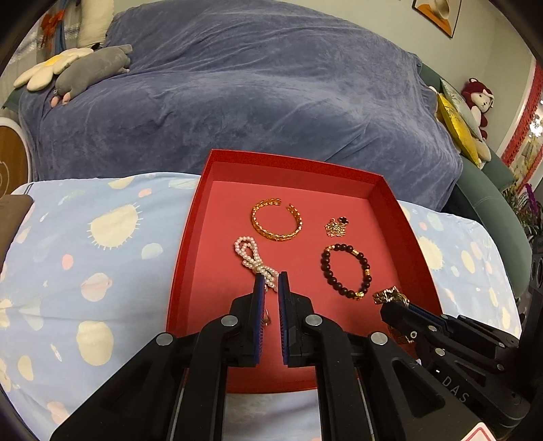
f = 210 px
How far is the spot at pixel (291,389) from me, looking through this camera? Round it.
=> 13 cm
Report the depth value at the spot at pixel (140,266). Round it.
=> 17 cm
Distance between the spot at pixel (244,389) and the spot at pixel (444,234) please
Round it.
=> 42 cm
I'm wondering how far the spot at pixel (140,266) is from the spot at pixel (128,317). Round it.
=> 5 cm
